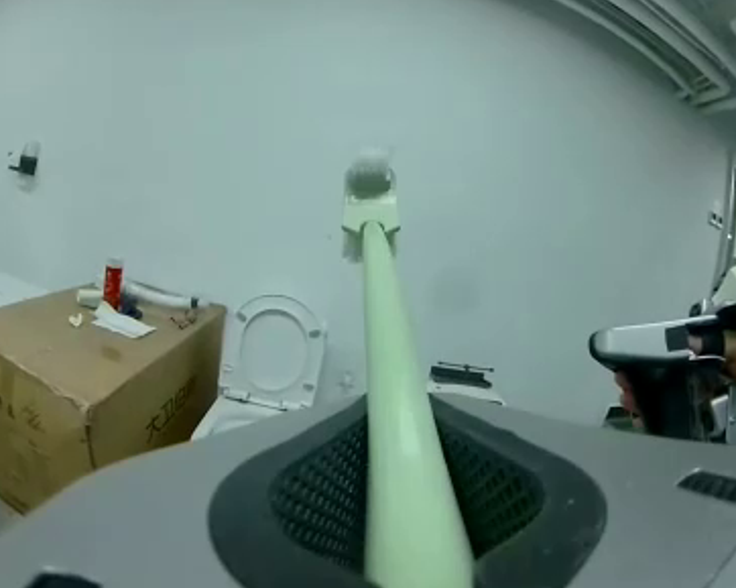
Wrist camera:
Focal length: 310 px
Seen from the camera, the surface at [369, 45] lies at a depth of 43 inches.
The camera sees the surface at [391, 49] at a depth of 44 inches.
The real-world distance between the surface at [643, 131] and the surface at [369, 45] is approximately 66 inches.
